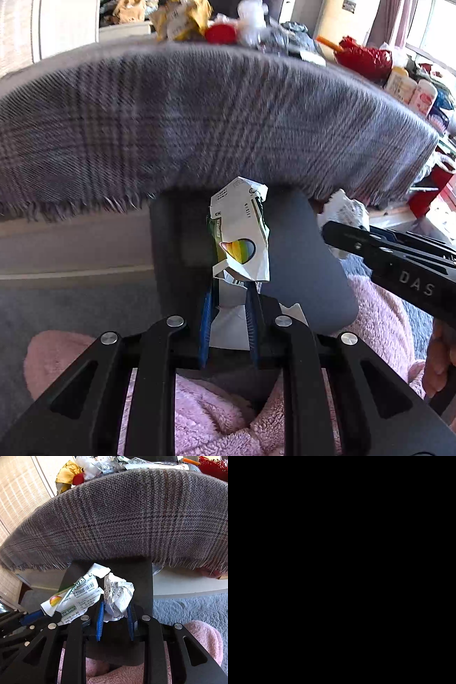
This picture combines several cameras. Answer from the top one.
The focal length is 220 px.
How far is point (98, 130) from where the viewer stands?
0.444 feet

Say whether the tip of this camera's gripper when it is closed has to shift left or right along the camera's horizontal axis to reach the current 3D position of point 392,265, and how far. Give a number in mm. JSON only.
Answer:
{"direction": "right", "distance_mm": 72}

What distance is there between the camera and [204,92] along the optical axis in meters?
0.138

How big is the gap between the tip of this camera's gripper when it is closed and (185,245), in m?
0.083

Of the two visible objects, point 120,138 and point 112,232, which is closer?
point 120,138

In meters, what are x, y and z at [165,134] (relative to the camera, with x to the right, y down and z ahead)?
(-0.052, -0.076, 0.160)

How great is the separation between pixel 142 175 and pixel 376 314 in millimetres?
393

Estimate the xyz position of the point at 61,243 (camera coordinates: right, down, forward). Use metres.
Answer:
(-0.278, 0.027, 0.280)

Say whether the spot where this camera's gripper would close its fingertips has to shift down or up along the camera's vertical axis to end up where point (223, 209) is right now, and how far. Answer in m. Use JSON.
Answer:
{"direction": "up", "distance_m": 0.047}

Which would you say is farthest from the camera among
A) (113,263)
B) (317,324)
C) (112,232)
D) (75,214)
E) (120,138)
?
(113,263)

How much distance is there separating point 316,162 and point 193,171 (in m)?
0.145

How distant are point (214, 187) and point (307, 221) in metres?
0.115

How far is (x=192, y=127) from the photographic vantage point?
0.535 feet

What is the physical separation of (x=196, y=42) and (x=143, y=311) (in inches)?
16.31

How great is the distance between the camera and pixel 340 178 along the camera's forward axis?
10.76 inches

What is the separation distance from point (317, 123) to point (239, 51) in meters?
0.103

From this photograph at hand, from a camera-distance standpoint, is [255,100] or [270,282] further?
[270,282]

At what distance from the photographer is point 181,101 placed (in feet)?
0.458

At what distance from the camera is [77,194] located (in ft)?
0.584

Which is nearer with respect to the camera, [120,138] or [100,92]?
[100,92]

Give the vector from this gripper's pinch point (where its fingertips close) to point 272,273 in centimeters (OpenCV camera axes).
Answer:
(4.0, 0.9, 6.7)

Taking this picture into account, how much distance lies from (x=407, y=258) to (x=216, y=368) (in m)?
0.145

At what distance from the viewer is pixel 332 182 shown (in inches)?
10.95

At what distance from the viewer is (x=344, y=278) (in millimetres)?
204

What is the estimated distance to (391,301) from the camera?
0.297m

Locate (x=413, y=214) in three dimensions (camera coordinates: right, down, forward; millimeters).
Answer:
(748, -50, 632)

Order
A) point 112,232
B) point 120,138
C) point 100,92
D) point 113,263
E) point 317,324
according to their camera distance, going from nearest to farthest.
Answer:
1. point 100,92
2. point 120,138
3. point 317,324
4. point 112,232
5. point 113,263
